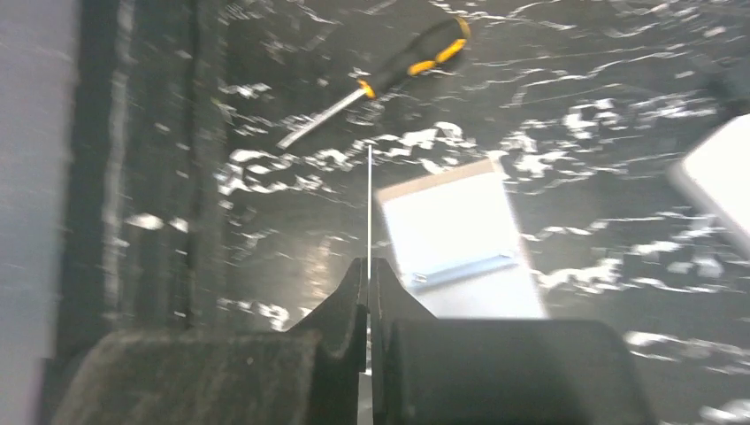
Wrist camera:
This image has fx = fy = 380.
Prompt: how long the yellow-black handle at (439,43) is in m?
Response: 0.103 m

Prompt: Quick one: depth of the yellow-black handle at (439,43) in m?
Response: 0.324 m

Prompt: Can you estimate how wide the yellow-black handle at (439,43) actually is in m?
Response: 0.024 m

